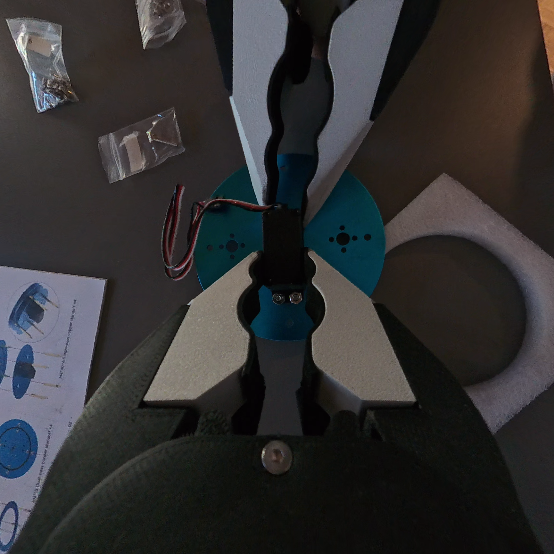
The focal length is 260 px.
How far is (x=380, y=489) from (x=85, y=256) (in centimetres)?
23.3

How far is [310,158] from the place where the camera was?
0.544 ft

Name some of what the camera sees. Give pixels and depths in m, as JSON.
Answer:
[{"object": "black servo", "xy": [282, 245], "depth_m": 0.130}, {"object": "blue metal disc", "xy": [343, 259], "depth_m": 0.156}, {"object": "round cut-out", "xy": [455, 309], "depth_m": 0.154}]

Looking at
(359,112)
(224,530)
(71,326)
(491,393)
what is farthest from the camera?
(71,326)

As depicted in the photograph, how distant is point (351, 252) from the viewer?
15.6cm

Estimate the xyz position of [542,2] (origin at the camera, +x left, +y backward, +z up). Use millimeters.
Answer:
(-1354, -1265, 1396)

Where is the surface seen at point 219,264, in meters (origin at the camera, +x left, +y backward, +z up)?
(0.036, -0.168, 0.008)

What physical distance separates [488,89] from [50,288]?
1.117ft

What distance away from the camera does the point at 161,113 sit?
202 millimetres

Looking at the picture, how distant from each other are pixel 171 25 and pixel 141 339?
0.243 meters

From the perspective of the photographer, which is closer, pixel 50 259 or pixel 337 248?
pixel 337 248

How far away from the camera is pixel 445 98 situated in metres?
0.168

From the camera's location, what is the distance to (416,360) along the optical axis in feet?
0.237

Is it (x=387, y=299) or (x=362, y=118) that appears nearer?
(x=362, y=118)

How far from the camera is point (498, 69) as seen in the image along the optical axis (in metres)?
0.164

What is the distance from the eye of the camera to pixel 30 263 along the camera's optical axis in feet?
0.688

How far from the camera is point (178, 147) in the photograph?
7.76 inches

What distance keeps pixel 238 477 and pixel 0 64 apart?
374 mm
